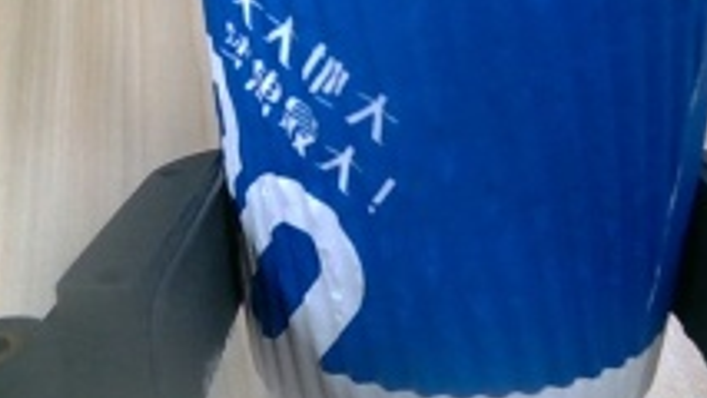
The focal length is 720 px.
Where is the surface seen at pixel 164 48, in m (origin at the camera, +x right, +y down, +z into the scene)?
(-0.061, -0.049, 0.235)

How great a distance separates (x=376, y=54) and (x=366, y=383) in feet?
0.117

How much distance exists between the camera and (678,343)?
0.172 meters

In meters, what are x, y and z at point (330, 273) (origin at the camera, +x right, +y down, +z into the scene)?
(-0.002, 0.007, 0.074)

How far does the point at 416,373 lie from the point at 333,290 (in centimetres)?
1.2

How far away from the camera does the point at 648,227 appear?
0.073 meters

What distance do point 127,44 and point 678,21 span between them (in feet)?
0.675

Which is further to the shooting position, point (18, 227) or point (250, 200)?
point (18, 227)

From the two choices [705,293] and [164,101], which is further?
[164,101]

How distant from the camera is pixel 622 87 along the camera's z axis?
64 mm

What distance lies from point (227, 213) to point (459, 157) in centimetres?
3.5

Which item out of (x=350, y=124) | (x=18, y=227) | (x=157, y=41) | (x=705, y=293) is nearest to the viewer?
(x=350, y=124)

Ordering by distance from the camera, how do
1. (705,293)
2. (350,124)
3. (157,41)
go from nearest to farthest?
(350,124) < (705,293) < (157,41)

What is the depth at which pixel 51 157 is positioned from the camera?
0.219 m

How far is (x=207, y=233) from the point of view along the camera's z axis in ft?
0.271

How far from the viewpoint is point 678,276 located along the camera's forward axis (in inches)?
3.37

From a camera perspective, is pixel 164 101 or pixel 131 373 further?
pixel 164 101

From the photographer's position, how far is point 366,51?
0.062 m

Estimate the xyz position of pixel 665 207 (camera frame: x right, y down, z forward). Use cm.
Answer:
(3.3, 0.1, 7.4)

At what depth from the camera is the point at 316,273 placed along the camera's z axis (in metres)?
0.075

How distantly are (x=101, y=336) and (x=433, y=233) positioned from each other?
0.103ft

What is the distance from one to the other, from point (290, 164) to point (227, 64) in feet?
0.042

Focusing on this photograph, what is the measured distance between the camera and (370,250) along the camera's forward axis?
0.232 feet
